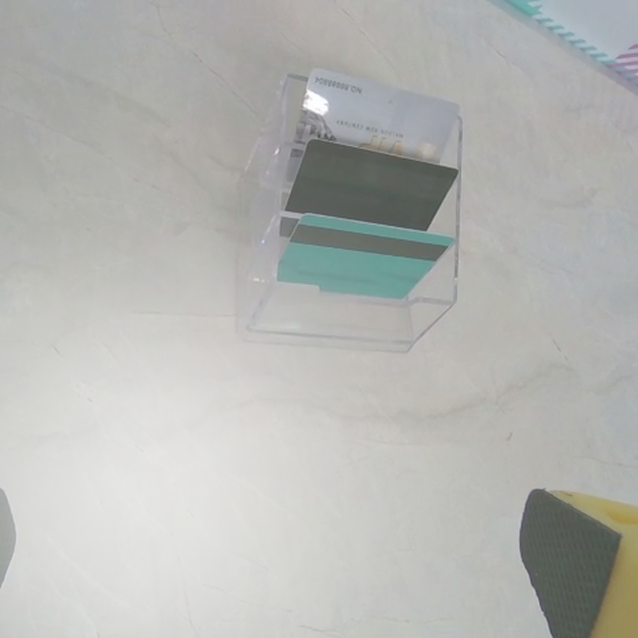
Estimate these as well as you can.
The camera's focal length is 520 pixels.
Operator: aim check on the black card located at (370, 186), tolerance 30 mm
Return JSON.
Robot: {"estimate": false}
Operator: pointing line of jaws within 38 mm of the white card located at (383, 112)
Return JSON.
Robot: {"estimate": false}
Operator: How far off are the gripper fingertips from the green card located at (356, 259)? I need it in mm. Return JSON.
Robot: {"estimate_mm": 196}
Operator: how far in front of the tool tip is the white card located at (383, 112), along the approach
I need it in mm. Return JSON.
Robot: {"estimate_mm": 210}
